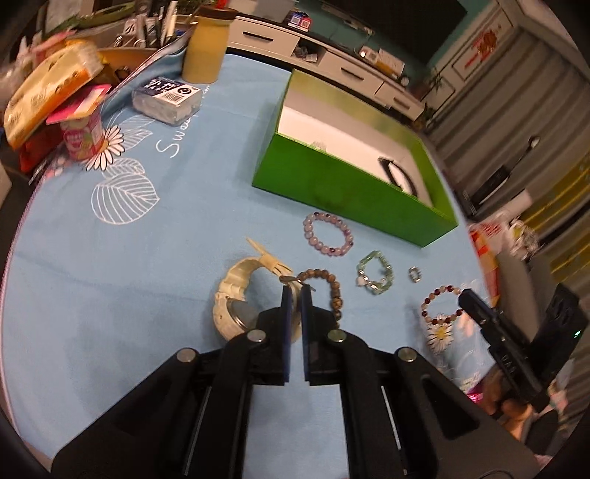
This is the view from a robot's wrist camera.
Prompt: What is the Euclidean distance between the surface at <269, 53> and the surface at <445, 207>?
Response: Approx. 174.3 cm.

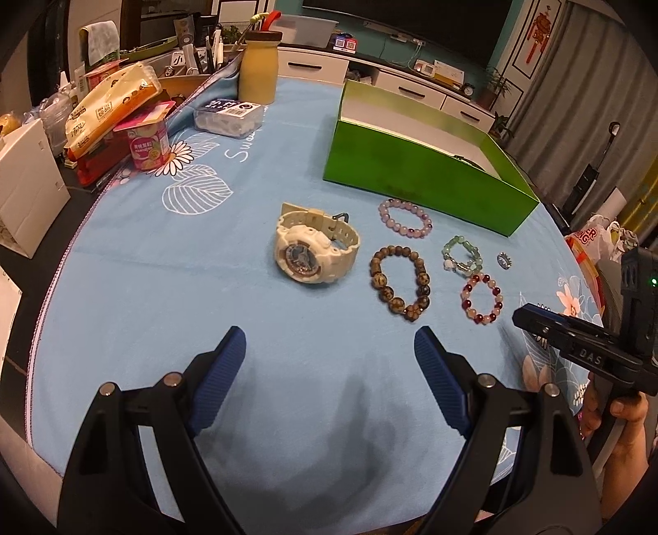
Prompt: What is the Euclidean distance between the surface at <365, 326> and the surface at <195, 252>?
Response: Approx. 14.2 cm.

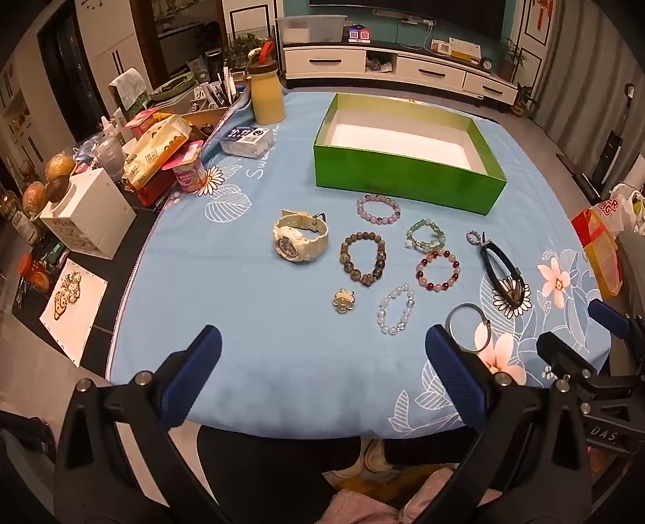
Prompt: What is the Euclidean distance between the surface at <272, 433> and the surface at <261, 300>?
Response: Approx. 14.3 cm.

